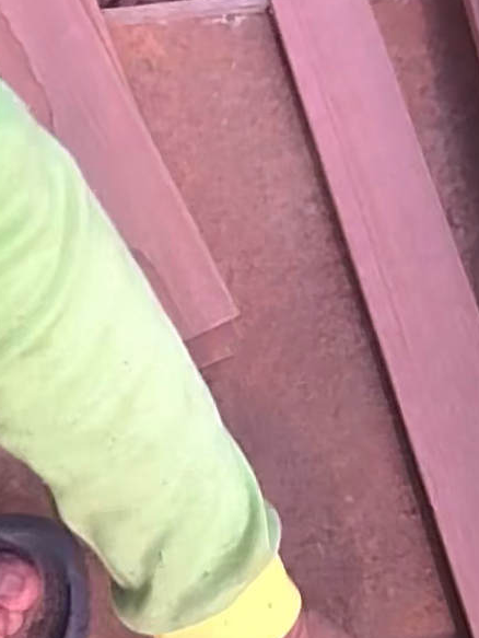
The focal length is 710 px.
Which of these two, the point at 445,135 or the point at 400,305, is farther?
the point at 445,135

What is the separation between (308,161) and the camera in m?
0.479

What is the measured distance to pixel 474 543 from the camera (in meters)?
0.387

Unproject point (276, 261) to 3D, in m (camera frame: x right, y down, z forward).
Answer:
(0.025, -0.038, 0.466)

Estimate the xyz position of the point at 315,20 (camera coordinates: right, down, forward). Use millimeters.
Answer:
(52, -201, 477)

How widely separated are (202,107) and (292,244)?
117 millimetres

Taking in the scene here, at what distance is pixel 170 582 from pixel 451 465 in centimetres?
20.6

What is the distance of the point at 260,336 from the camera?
456mm

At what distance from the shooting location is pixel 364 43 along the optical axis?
18.48 inches

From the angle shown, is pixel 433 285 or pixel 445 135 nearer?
pixel 433 285

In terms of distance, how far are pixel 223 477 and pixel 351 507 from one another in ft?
0.637

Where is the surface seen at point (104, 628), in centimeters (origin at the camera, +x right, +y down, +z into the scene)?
(-7.9, 18.2, 42.6)

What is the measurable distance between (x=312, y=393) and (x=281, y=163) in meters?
0.157

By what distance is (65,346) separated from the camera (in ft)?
0.682

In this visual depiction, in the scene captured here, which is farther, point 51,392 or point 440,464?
point 440,464

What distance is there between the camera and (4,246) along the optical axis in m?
0.189

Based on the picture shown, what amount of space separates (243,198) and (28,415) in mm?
289

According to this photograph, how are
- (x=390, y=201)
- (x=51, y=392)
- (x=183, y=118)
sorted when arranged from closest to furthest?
1. (x=51, y=392)
2. (x=390, y=201)
3. (x=183, y=118)

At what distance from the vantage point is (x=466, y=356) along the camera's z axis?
413 mm

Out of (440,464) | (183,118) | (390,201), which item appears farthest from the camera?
(183,118)

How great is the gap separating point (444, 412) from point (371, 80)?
0.723 ft

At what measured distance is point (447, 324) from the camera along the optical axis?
41.9 cm

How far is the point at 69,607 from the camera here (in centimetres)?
38.7
